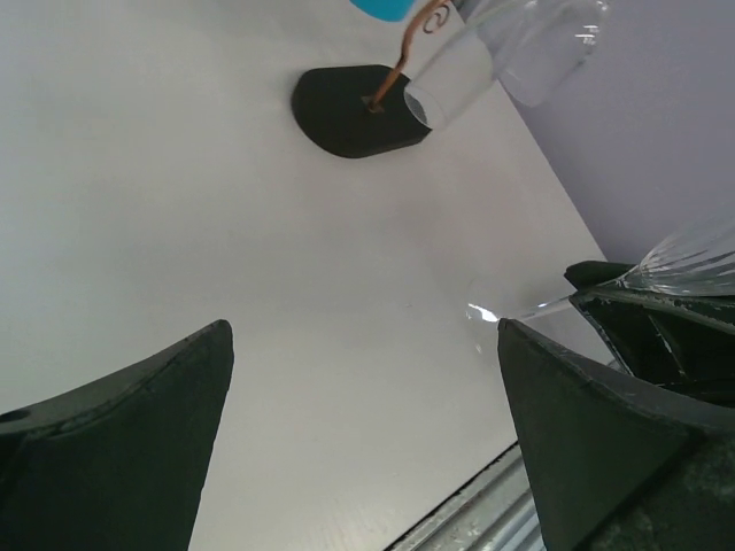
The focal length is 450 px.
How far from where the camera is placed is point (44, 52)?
1.248ft

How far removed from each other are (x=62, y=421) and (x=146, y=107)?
415mm

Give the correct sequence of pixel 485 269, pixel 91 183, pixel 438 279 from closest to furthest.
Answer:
pixel 91 183 → pixel 438 279 → pixel 485 269

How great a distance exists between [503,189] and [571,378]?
2.013 ft

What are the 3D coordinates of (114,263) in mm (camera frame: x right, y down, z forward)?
(-196, -10, 339)

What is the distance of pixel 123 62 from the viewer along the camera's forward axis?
1.366 ft

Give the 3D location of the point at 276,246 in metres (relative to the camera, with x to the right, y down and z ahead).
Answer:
(-0.089, -0.028, 0.421)

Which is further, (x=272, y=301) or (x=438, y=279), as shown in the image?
(x=438, y=279)

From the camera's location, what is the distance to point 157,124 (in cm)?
40.9

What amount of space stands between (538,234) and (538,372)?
59.8 centimetres

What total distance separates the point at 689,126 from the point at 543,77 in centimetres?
39.4

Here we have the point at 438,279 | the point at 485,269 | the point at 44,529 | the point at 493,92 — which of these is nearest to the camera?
the point at 44,529

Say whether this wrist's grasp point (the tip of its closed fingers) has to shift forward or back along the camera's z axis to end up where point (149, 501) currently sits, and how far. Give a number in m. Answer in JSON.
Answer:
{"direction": "back", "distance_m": 0.057}

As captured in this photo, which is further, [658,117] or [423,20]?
[658,117]

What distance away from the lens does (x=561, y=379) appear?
10.1 cm

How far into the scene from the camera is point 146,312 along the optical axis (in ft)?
1.10

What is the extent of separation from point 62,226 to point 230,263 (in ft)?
0.41

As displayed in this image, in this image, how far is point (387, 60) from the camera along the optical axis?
0.65 m

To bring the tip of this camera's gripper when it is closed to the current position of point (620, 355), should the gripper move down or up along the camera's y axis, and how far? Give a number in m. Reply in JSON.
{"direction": "down", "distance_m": 0.022}

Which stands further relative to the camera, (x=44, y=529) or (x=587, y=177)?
(x=587, y=177)

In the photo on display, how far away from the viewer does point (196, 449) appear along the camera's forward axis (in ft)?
0.39

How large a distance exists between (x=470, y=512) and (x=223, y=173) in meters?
0.39

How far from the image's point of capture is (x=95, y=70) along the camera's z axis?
0.40 metres

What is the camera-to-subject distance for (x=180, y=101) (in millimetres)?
432

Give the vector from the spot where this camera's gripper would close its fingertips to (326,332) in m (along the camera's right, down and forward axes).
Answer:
(-0.038, 0.033, 0.262)

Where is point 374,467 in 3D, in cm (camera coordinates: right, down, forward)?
(0.3, 16.4, 38.1)

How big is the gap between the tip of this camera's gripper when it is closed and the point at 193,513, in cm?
7.1
